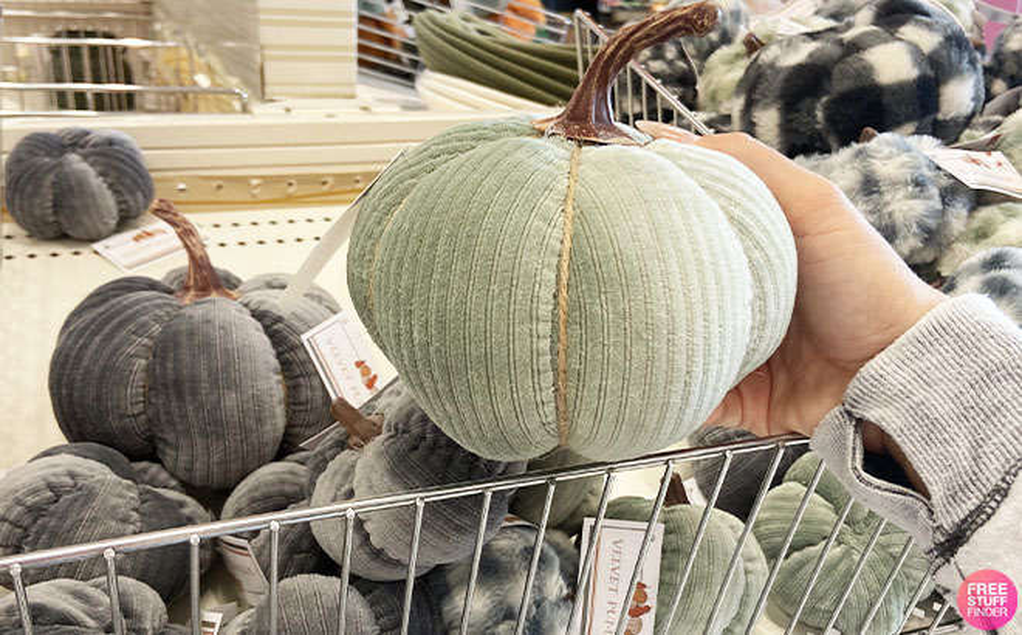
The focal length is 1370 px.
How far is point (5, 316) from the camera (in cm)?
86.6
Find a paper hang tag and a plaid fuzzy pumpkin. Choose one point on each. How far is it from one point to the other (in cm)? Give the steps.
Paper hang tag: pixel (327, 248), depth ≈ 54.2 cm
Plaid fuzzy pumpkin: pixel (900, 192), depth ≈ 75.4 cm
Gap in the image plane ≈ 28.9 cm
Depth gap = 75.4 − 54.2 = 21.2 cm
Distance = √(gap in the image plane² + depth gap²) = √(28.9² + 21.2²) = 35.8 cm
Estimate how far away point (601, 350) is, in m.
0.47
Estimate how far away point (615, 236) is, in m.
0.47
